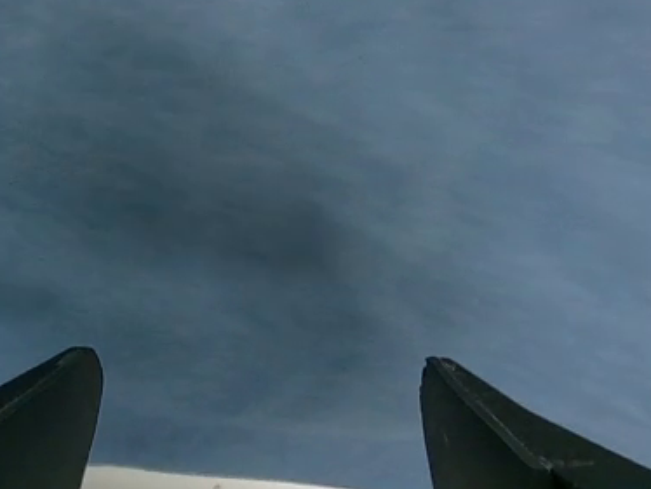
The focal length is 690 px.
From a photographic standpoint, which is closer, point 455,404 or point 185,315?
point 455,404

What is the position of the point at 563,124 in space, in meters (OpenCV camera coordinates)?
(0.072, -0.036, 0.214)

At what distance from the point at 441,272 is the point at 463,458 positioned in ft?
0.35

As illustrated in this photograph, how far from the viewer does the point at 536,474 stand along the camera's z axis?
82mm

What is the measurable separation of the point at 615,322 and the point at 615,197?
43mm

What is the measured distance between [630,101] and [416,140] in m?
0.07

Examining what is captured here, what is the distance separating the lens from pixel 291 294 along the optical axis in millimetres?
208

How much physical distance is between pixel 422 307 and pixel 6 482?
0.14 m

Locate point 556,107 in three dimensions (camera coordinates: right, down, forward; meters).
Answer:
(0.069, -0.041, 0.212)

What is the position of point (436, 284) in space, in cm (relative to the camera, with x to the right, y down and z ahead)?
(3.4, 1.3, 21.7)

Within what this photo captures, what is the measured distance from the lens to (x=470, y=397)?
0.373ft

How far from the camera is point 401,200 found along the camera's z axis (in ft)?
0.68

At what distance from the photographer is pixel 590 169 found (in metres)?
0.22

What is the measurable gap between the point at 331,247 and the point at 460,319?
49mm

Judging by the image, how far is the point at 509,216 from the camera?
21.6 cm

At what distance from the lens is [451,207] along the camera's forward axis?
0.21 m

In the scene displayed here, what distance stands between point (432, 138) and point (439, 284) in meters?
0.04

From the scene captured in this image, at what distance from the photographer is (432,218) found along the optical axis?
211 millimetres

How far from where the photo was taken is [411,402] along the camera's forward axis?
8.94 inches

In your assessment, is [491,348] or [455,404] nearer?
[455,404]

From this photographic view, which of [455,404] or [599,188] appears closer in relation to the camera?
[455,404]
